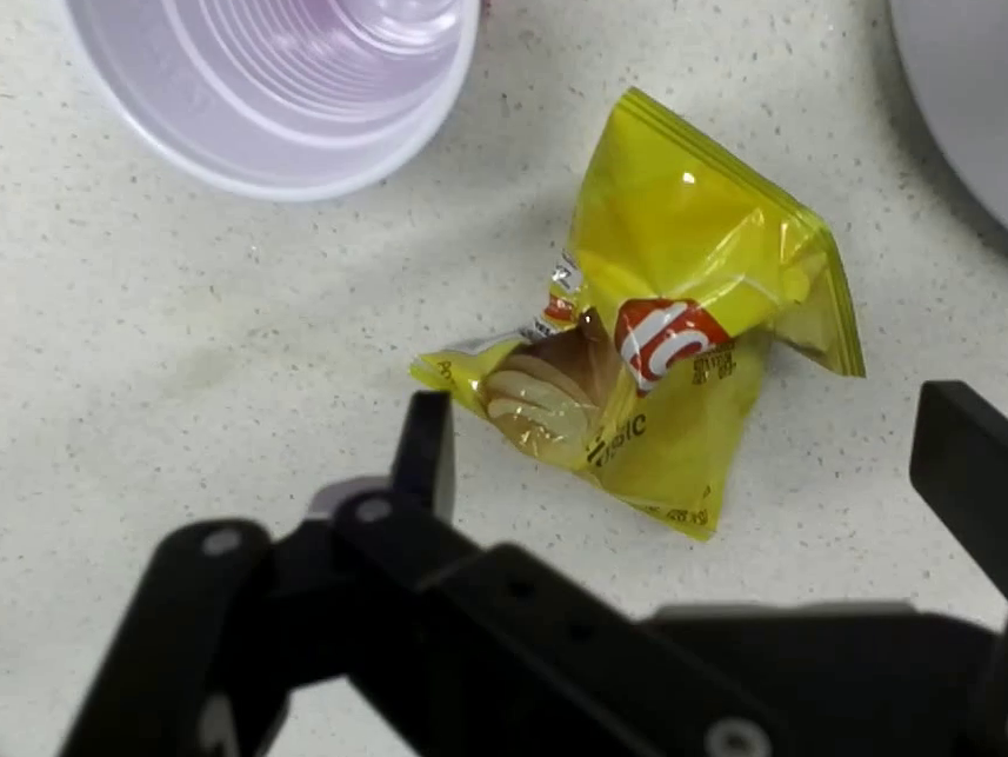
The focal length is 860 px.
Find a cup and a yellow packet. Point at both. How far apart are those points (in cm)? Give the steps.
Cup: pixel (272, 25), depth ≈ 24.8 cm
Yellow packet: pixel (700, 270), depth ≈ 23.8 cm
Offset across the image ≈ 14.1 cm
Depth offset = 24.8 - 23.8 = 1.0 cm
Straight-line distance = √(offset across the image² + depth offset²) = √(14.1² + 1.0²) = 14.1 cm
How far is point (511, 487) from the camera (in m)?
0.364
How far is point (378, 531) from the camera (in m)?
0.107
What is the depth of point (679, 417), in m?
0.282
